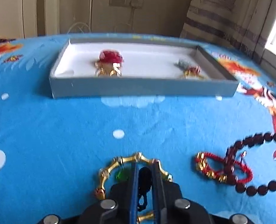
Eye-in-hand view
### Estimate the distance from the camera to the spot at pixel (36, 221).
4.6 in

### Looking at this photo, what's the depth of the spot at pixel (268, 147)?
8.4 in

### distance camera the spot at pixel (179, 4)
35.3 in

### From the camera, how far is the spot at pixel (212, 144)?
8.2 in

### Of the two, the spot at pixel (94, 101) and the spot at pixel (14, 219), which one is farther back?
The spot at pixel (94, 101)

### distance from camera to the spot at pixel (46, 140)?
7.3 in

